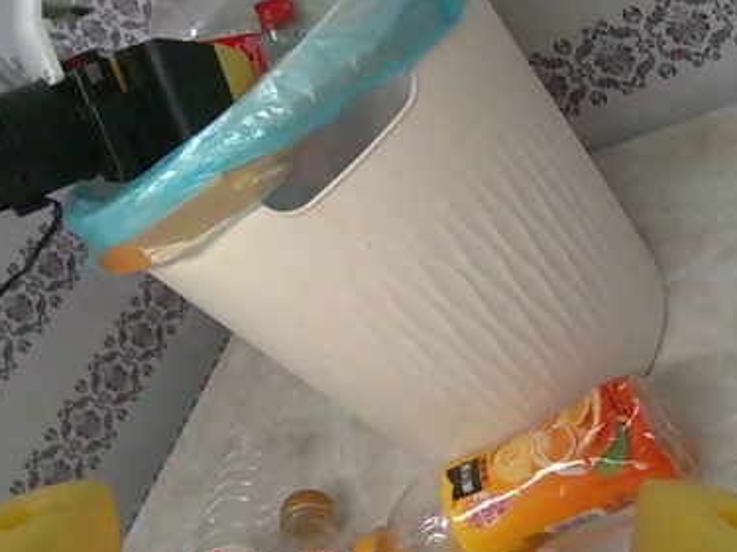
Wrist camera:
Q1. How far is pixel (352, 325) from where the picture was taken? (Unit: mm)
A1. Roughly 401 mm from the viewpoint.

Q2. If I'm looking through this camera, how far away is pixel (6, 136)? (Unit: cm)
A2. I'd say 36.2 cm.

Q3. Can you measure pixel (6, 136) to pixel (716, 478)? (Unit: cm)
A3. It comes to 38.8 cm.

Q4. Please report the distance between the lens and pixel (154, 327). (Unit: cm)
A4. The depth is 93.0 cm.

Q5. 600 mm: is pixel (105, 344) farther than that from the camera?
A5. yes

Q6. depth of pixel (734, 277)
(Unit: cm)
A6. About 47.8 cm from the camera.

